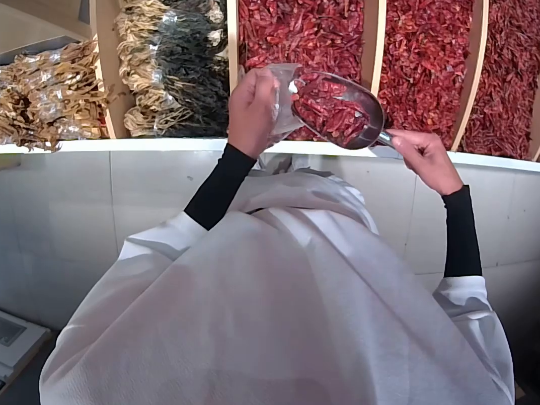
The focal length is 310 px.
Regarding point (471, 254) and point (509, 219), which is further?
point (509, 219)

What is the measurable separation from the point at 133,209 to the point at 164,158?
342 millimetres

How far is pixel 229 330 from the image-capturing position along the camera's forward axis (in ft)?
0.763

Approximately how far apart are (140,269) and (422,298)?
338mm

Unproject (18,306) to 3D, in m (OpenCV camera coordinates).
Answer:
(-1.950, 0.860, 1.731)

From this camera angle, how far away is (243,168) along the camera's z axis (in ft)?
1.369

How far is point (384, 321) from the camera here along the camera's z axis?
26.3 centimetres

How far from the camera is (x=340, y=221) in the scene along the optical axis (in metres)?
0.428

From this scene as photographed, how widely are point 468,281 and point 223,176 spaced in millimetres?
396

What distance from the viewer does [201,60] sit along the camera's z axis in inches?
22.36

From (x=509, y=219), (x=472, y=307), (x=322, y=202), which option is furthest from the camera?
(x=509, y=219)

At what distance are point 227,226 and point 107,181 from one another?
139.0cm

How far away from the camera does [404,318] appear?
0.953 feet

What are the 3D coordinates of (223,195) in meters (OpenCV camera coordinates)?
(-0.062, -0.009, 0.416)

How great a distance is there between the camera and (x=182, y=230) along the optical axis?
1.317 feet

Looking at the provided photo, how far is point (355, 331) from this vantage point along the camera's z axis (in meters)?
0.229

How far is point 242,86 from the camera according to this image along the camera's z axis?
38.8 cm

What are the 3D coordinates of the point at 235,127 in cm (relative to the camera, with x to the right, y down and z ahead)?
(-4.5, -9.7, 39.3)

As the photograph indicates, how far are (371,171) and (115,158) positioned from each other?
4.392ft

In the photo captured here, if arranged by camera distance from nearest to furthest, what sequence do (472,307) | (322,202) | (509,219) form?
(472,307) → (322,202) → (509,219)

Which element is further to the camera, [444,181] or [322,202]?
[322,202]

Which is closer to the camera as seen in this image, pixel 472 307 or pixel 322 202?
pixel 472 307

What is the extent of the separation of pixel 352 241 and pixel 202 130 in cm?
42.6
